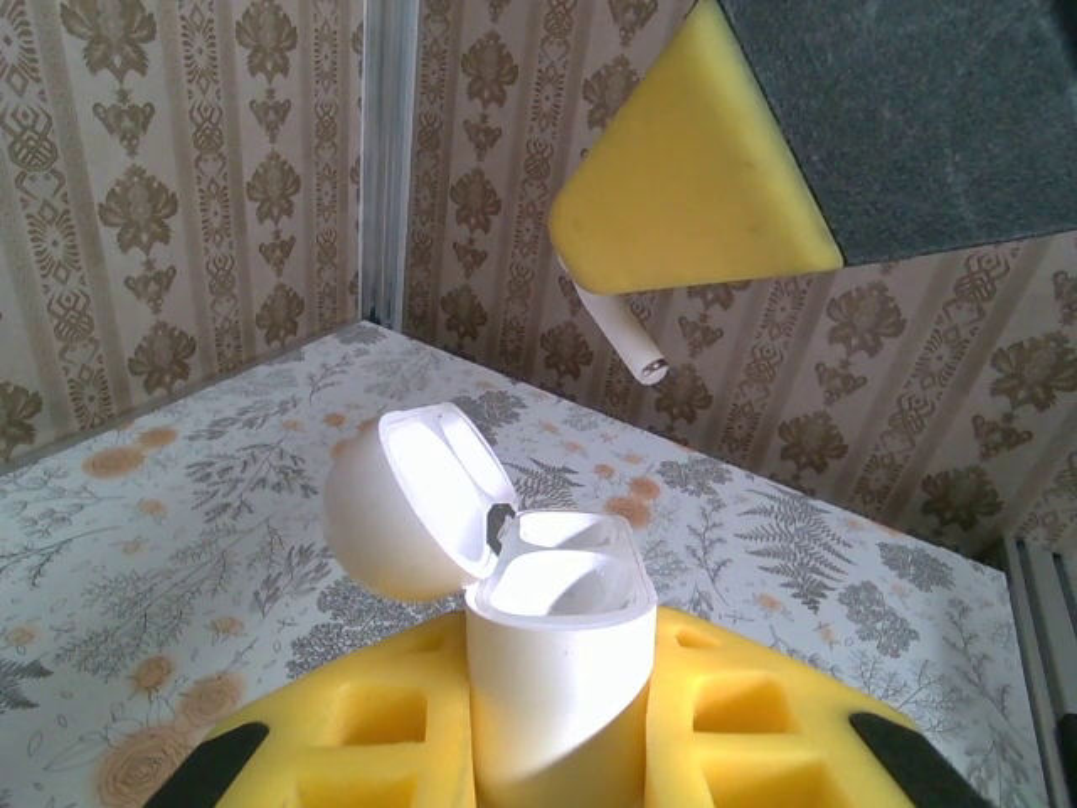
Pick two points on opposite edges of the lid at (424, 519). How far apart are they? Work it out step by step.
Real span ≈ 1.9 cm
Edge pixels: (367, 427), (465, 584)
Span in pixels = √((465 − 367)² + (584 − 427)²) = 185 px
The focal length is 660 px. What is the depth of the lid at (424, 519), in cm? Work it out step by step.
Depth = focal length × real span / span in pixels = 660 × 1.9 / 185 = 6.8 cm
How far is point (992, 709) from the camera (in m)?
0.434
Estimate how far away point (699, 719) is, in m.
0.064
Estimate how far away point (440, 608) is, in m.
0.435
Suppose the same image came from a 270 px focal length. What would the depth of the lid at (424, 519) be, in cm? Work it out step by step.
Depth = focal length × real span / span in pixels = 270 × 1.9 / 185 = 2.8 cm
